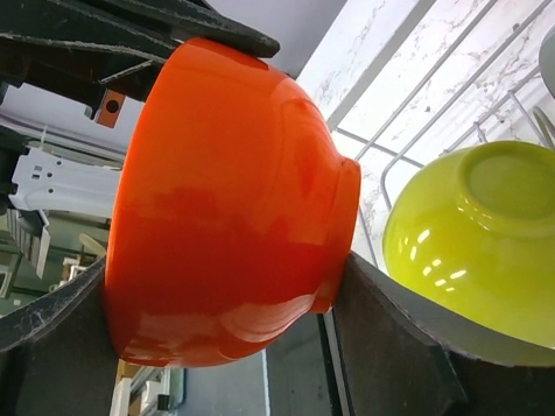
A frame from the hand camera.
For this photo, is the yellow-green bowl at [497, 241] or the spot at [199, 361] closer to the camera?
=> The spot at [199, 361] is closer to the camera.
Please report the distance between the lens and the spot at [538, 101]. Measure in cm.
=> 33.2 centimetres.
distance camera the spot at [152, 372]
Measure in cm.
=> Maybe 99.8 centimetres.
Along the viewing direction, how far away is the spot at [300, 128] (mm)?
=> The depth is 126 millimetres.
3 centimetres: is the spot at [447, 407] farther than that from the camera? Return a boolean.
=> true
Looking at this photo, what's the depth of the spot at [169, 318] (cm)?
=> About 11.4 centimetres from the camera.
